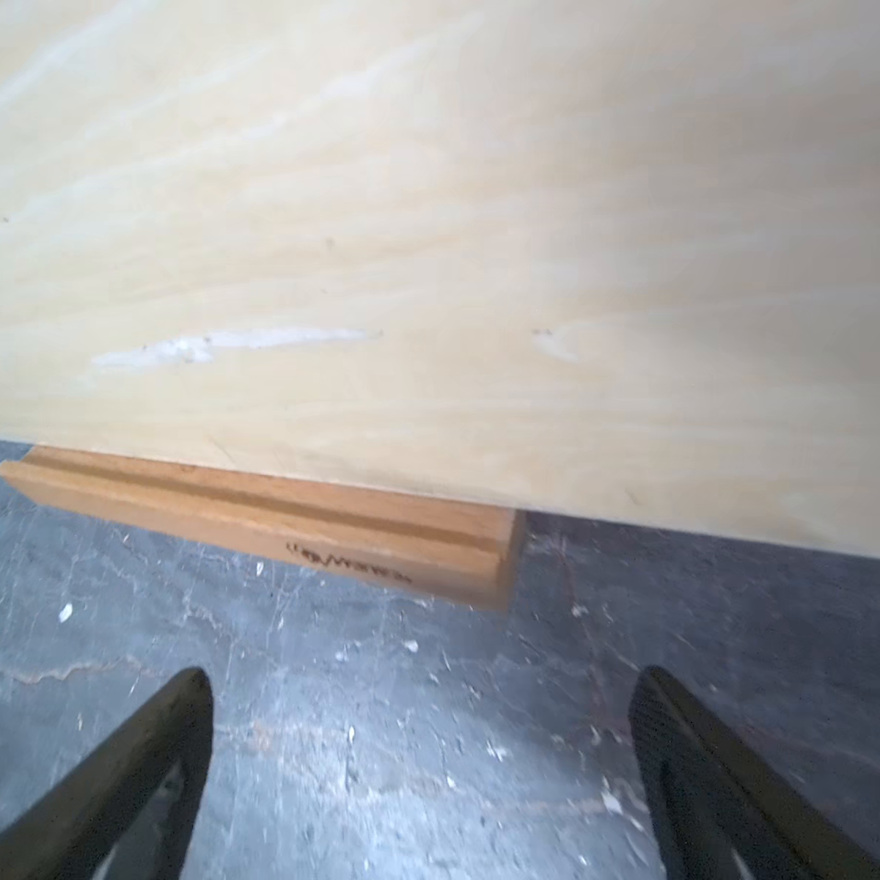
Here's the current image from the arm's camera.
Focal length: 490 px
The left/right gap between the gripper fingers and the pale plywood board near x=708, y=267 measures 0.038 m to the right.
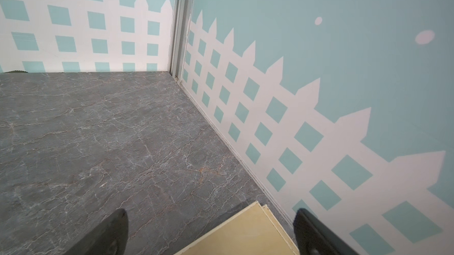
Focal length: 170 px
The left/right gap between the gripper fingers and the pale plywood board near x=244, y=251 measures 0.037 m to the right.
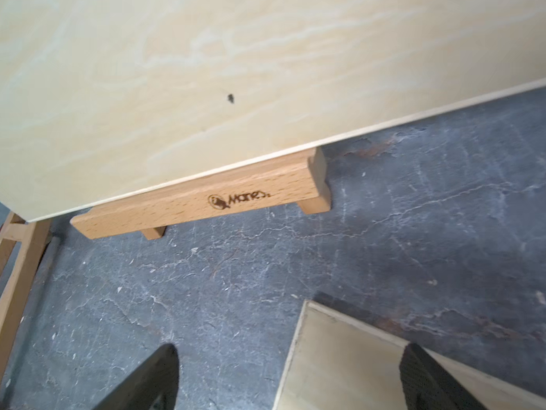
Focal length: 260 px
The left/right gap between the gripper fingers and the pale plywood board near x=79, y=86 measures 0.113 m to the left.
